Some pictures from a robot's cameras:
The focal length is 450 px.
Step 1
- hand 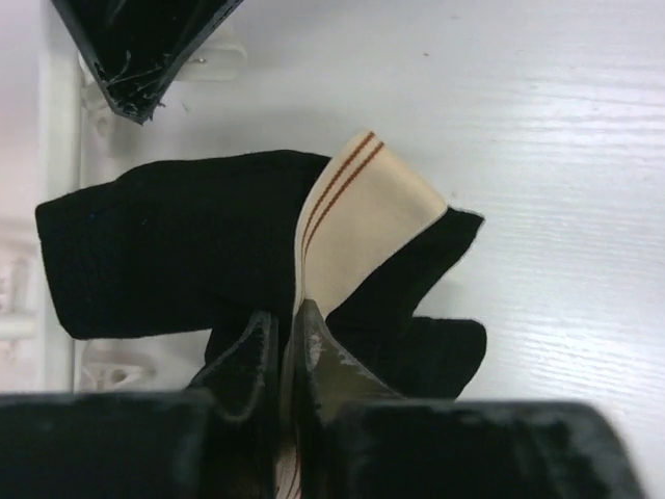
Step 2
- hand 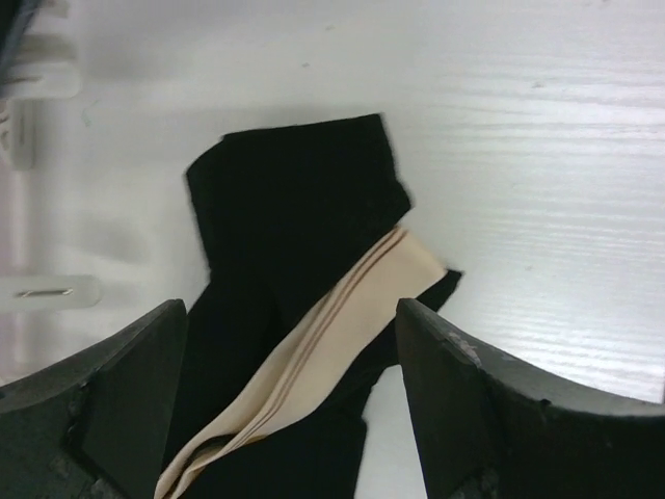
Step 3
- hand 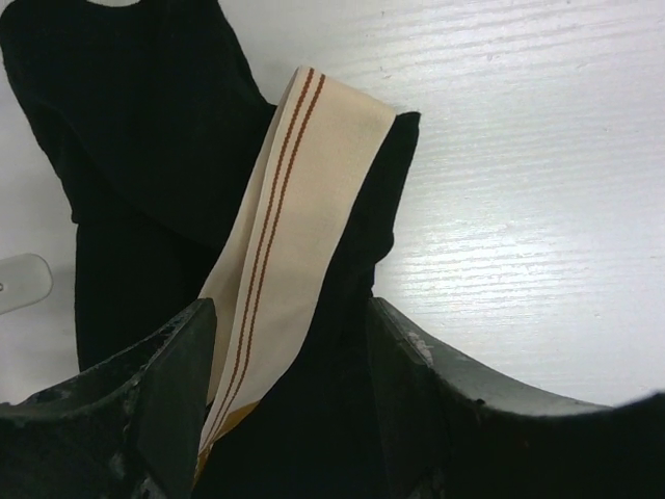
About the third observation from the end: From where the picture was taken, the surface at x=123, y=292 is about thirteen centimetres away.
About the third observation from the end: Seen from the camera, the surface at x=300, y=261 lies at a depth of fourteen centimetres.
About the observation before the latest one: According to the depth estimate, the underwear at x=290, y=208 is twenty-two centimetres from the camera.
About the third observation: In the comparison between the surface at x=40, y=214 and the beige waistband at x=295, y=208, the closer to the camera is the beige waistband at x=295, y=208.
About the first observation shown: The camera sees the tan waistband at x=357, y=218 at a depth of fifteen centimetres.
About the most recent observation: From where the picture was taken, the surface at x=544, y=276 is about eighteen centimetres away.
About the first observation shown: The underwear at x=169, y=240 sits fourteen centimetres from the camera.
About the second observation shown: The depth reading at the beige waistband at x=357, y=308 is twenty-one centimetres.
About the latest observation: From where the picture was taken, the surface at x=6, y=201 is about eighteen centimetres away.
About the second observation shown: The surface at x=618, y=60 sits twenty centimetres from the camera.
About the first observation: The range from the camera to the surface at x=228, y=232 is fourteen centimetres.
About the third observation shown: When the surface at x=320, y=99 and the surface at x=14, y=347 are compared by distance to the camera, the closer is the surface at x=320, y=99.
